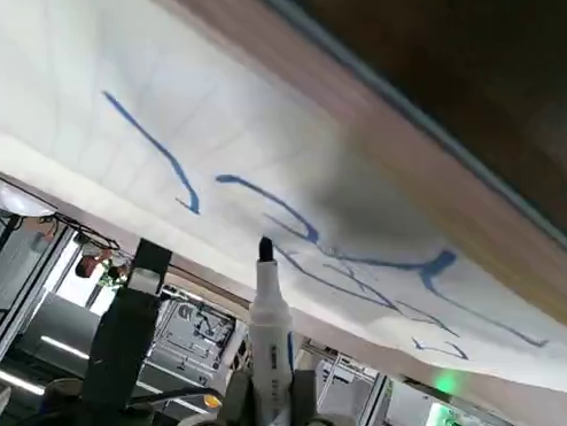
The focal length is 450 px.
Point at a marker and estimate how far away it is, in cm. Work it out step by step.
Location: (270, 326)
Endpoints: (252, 371), (291, 371)
Apparent span = 291 − 252 = 39 px
Physical span ≈ 1.2 cm
Distance from the camera = focal length × physical span ÷ apparent span = 450 × 1.2 ÷ 39 = 13.8 cm
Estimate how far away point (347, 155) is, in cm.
6.6
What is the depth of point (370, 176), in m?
0.069
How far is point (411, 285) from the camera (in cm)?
11.4
